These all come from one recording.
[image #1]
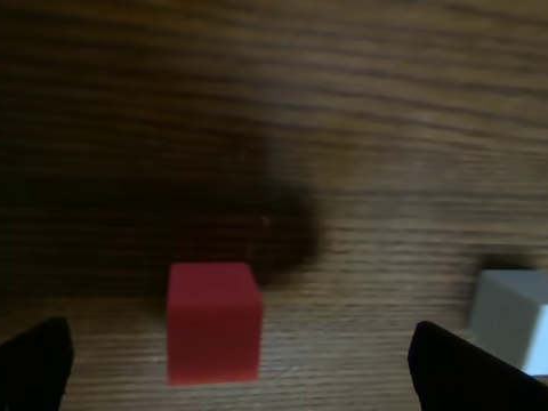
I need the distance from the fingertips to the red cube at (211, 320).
About 1.0 centimeters

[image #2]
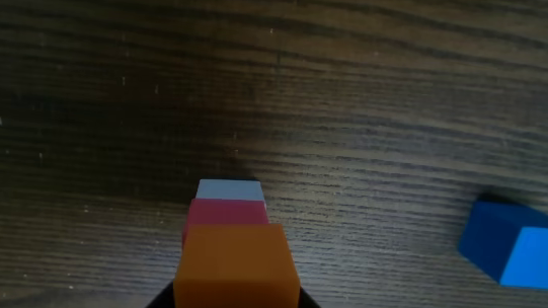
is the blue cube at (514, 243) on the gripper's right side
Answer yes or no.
Yes

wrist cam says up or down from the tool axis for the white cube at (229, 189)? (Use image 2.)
Up

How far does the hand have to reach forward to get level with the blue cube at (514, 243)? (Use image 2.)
About 3.6 centimeters

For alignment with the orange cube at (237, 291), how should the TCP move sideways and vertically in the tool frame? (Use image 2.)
0.2 centimeters to the right, 2.3 centimeters up

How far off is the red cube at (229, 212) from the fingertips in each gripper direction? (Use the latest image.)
0.2 centimeters to the left, 2.0 centimeters up, 1.8 centimeters forward

